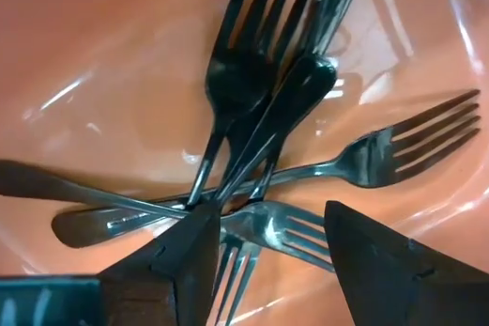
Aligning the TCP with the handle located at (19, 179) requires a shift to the left.
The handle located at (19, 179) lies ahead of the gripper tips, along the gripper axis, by 2.8 cm.
